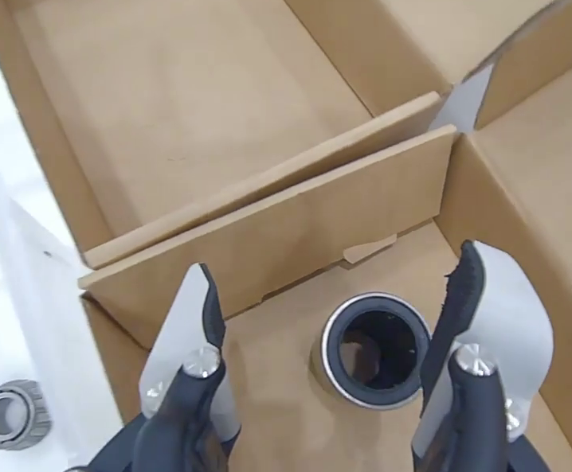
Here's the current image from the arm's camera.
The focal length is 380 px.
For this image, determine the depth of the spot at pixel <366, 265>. 9.4 in
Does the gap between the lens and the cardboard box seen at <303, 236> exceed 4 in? yes
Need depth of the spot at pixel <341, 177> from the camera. 7.5 in
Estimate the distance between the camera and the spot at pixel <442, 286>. 9.1 in
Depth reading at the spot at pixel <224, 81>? 11.6 in
